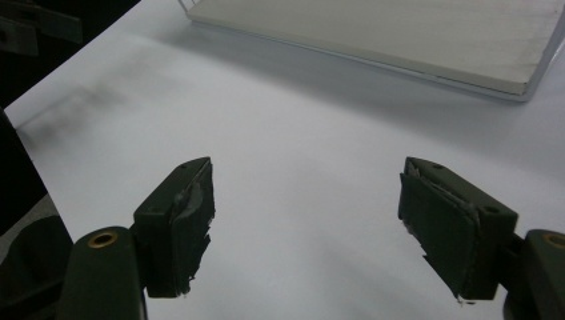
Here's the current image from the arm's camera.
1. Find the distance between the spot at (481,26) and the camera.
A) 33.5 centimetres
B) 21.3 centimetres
B
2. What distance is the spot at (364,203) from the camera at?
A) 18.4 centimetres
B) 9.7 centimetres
A
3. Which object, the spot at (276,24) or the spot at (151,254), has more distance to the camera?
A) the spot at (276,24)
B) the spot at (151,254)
A
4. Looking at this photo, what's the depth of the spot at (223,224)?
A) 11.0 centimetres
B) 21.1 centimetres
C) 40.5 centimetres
B
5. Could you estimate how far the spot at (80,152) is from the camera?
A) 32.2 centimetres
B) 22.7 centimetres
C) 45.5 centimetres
A
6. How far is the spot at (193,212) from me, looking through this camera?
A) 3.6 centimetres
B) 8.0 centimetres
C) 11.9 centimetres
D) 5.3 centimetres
B
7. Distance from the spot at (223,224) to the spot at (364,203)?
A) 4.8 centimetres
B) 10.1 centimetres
B
